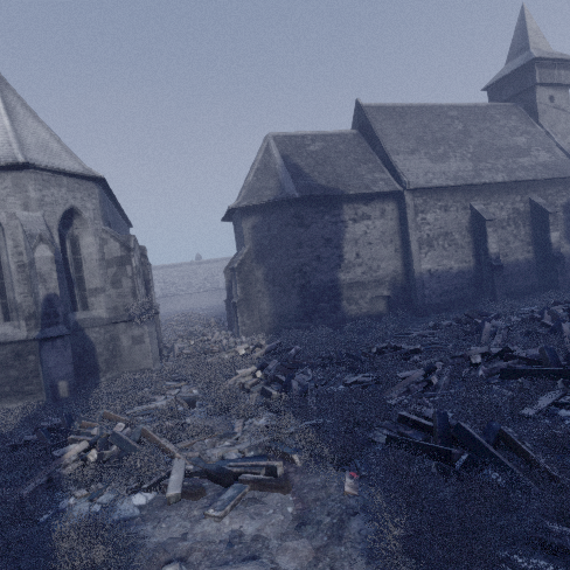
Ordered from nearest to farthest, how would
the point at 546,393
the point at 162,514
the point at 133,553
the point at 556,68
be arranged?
the point at 133,553
the point at 162,514
the point at 546,393
the point at 556,68

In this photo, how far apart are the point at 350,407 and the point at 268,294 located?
42.1ft

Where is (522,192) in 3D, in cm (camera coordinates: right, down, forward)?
(1409, -551, 2267)

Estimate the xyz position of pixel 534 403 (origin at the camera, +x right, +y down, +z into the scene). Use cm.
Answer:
(432, 206, 658)

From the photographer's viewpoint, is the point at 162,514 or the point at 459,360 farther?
the point at 459,360

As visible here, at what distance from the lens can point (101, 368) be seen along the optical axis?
1292 centimetres

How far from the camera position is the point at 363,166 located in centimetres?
2147

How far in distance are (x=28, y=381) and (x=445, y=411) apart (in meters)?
11.8

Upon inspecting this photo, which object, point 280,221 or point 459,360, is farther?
point 280,221

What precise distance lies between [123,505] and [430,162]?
22.3 meters

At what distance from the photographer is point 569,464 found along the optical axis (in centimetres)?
448

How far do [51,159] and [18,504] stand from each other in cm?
1109

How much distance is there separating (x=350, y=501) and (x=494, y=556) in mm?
1822

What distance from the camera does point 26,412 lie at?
396 inches

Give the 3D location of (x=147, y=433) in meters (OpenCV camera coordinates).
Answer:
(-2.61, 2.83, 6.99)

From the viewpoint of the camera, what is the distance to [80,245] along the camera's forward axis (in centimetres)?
1323

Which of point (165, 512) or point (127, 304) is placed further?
point (127, 304)

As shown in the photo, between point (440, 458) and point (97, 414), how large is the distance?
24.3ft

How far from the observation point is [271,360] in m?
12.3

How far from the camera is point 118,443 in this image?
6792mm

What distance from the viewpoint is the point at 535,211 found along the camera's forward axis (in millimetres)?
22503

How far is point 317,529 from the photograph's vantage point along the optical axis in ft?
14.5

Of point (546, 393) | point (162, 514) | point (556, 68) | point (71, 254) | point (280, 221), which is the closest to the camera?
point (162, 514)
